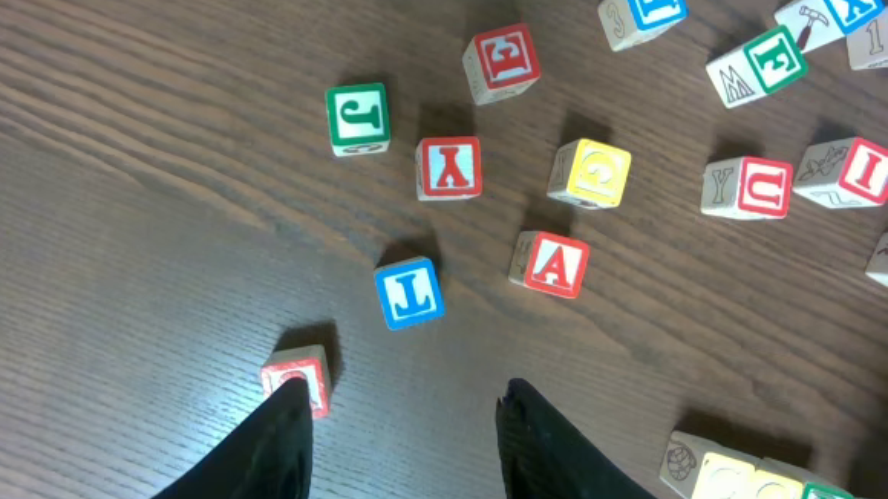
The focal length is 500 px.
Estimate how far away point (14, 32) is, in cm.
26.7
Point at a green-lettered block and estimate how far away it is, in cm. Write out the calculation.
Location: (355, 101)
Opposite edges: (354, 86), (362, 153)
Apparent span = √((362 − 354)² + (153 − 86)²) = 67 px
Physical span ≈ 3.4 cm
Depth = focal length × physical span ÷ apparent span = 500 × 3.4 ÷ 67 = 25.4 cm
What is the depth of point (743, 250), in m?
0.299
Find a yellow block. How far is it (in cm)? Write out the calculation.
Location: (600, 164)
Opposite edges: (591, 201), (607, 145)
Apparent span = √((607 − 591)² + (201 − 145)²) = 58 px
Physical span ≈ 3.1 cm
Depth = focal length × physical span ÷ apparent span = 500 × 3.1 ÷ 58 = 26.7 cm
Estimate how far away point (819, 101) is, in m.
0.303
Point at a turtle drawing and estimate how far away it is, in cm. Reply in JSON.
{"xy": [682, 461], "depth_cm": 27.9}
